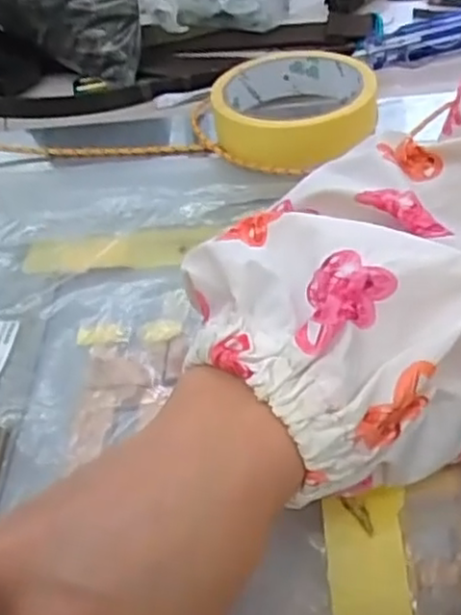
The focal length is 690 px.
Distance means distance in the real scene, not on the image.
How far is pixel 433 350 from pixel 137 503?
9.2cm

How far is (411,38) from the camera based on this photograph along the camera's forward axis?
0.45 meters

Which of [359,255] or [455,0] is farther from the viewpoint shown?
[455,0]

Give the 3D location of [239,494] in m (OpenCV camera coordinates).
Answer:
(0.002, 0.049, 0.183)

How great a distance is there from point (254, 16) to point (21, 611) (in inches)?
17.34

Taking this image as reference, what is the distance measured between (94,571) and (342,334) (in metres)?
0.09

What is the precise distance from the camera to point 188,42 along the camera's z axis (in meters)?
0.49

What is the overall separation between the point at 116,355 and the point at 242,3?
31.1 centimetres

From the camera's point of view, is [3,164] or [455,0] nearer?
[3,164]

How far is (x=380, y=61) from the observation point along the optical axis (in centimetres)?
45.5

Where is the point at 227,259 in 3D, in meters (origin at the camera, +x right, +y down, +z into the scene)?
(-0.001, -0.015, 0.219)

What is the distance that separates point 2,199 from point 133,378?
6.08 inches

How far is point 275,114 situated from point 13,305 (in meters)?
0.22

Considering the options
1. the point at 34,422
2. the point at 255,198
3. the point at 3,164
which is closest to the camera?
the point at 34,422

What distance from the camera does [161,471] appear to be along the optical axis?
17.9 centimetres

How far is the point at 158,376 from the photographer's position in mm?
285

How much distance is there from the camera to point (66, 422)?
27.9 cm

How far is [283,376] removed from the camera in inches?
7.53

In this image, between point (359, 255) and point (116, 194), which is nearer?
point (359, 255)

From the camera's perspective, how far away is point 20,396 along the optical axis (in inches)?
11.44

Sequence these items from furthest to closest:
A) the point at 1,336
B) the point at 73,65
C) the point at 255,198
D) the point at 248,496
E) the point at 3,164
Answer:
1. the point at 73,65
2. the point at 3,164
3. the point at 255,198
4. the point at 1,336
5. the point at 248,496

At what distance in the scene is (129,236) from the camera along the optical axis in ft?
1.15

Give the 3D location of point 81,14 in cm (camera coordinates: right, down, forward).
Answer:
(-9.6, -18.7, 44.3)
